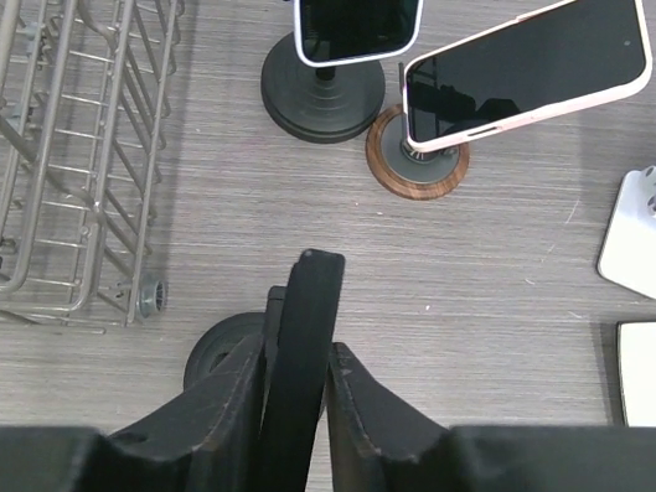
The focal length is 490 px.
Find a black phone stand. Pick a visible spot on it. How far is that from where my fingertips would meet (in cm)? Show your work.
Where the fingertips would meet: pixel (292, 355), depth ≈ 14.9 cm
Black phone stand: pixel (323, 105), depth ≈ 41.8 cm
Ahead = object depth - fingertip depth = 41.8 - 14.9 = 26.9 cm
Right of the fingertips ≈ 2.1 cm
Down from the fingertips ≈ -18.3 cm
Straight-line distance = √(ahead² + right² + down²) = √(26.9² + 2.1² + (-18.3)²) = 32.6 cm
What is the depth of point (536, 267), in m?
0.422
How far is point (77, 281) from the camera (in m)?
0.386
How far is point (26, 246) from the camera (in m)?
0.184
